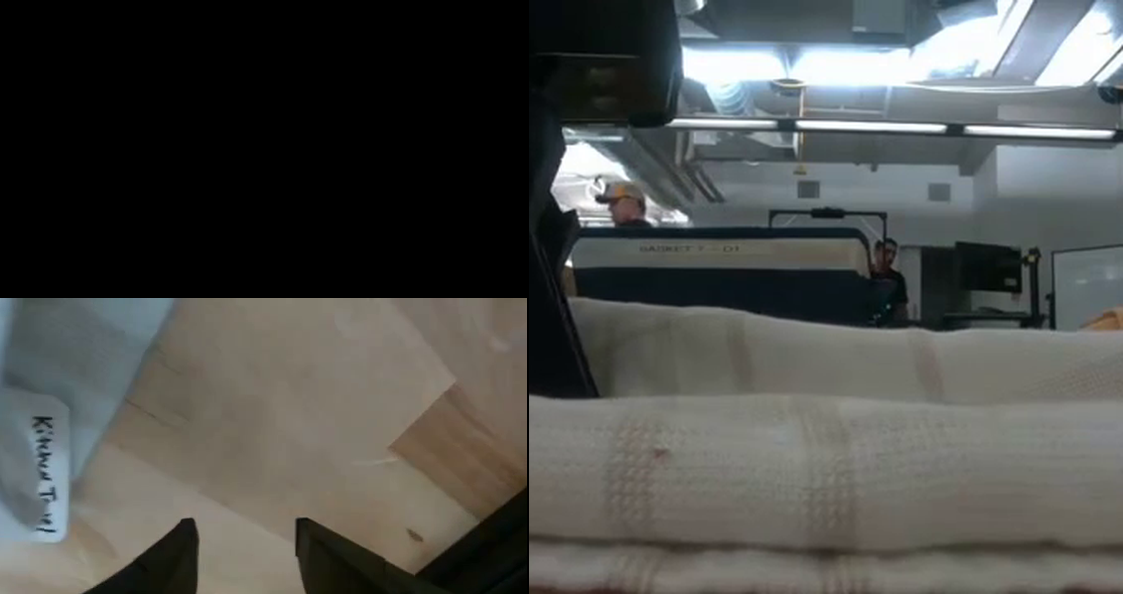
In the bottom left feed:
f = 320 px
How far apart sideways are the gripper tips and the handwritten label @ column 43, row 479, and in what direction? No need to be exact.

3in left

